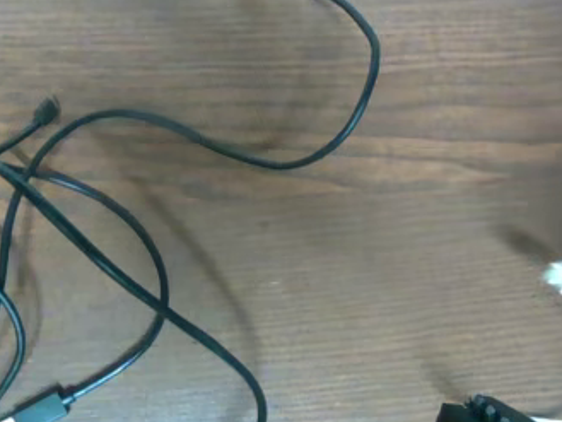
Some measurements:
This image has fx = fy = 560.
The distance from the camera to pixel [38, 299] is 30 cm.
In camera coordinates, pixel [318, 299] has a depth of 33 cm.
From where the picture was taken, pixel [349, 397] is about 32 cm away.
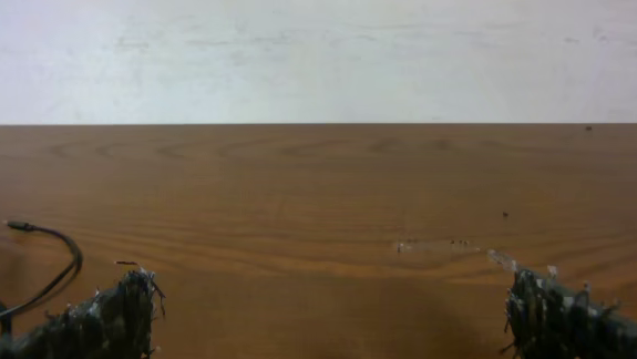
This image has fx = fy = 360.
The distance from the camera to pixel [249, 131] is 59 cm.
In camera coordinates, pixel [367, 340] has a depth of 26 cm.
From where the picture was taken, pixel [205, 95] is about 60 cm away.
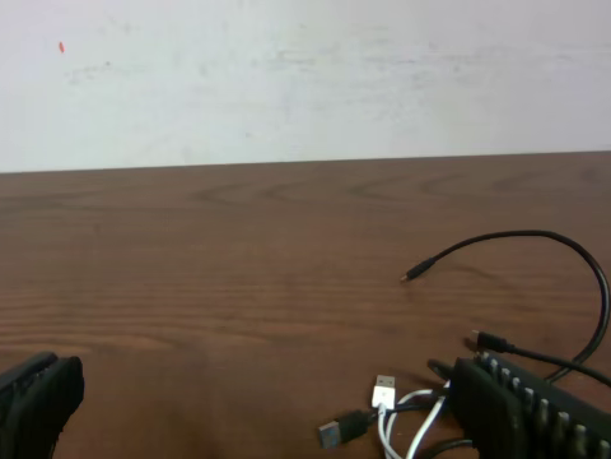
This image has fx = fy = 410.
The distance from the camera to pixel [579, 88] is 61 cm.
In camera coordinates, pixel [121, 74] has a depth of 51 cm.
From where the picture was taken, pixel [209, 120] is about 56 cm away.
